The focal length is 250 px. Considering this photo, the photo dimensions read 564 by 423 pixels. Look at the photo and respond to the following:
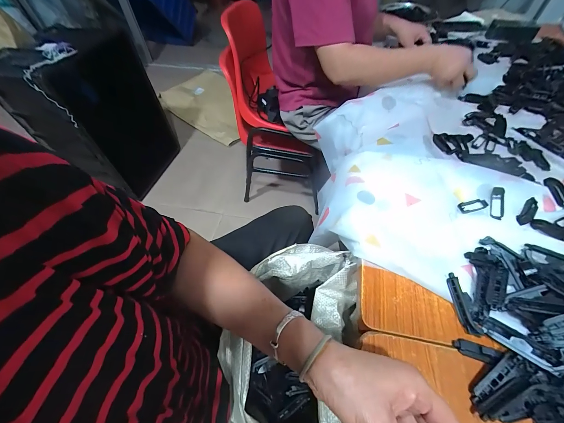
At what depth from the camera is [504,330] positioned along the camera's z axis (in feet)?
1.024

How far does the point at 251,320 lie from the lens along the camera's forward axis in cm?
26.9

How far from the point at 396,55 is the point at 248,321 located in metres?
0.643

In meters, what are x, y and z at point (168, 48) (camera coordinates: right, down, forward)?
(-0.833, -1.203, 1.872)

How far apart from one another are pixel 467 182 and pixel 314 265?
295mm

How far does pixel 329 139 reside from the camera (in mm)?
632

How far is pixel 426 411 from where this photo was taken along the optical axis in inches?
8.21

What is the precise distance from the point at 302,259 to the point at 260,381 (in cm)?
26.0

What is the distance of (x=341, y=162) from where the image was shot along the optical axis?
548 mm

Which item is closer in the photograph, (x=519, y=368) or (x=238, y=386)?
(x=519, y=368)

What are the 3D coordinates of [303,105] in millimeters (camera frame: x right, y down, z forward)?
(63, -314, 756)

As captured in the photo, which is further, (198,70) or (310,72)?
(198,70)

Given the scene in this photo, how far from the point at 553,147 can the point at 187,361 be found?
2.403ft

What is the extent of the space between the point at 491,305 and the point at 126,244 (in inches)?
16.36

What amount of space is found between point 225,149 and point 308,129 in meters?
0.769

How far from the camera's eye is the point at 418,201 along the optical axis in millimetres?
415

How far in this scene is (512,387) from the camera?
0.268 m

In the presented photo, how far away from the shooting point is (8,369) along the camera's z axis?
5.73 inches

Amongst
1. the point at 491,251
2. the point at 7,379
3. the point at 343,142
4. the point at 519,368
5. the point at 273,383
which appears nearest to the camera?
the point at 7,379

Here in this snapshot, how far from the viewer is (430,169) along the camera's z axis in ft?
1.443

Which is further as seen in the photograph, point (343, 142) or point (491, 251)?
point (343, 142)

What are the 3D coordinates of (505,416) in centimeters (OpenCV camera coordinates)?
(23.0, 21.1, 26.1)

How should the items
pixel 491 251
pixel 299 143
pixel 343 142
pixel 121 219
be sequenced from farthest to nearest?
pixel 299 143, pixel 343 142, pixel 491 251, pixel 121 219
